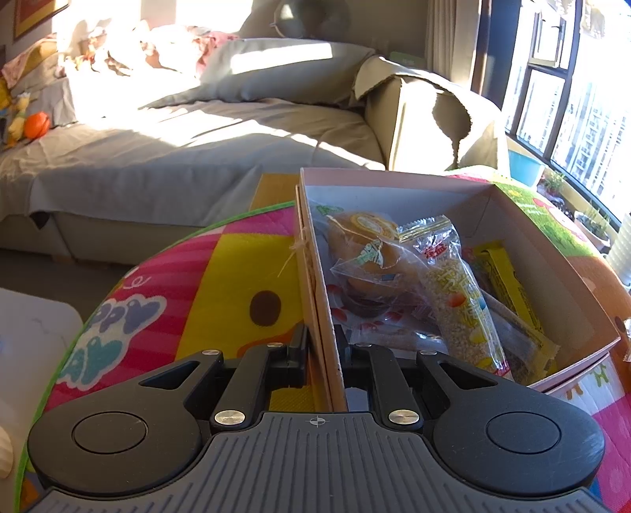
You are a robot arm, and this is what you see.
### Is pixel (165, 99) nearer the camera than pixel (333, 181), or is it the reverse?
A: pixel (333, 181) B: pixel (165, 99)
A

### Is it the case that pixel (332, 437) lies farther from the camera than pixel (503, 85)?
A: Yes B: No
B

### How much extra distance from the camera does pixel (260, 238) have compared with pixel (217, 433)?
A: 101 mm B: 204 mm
B

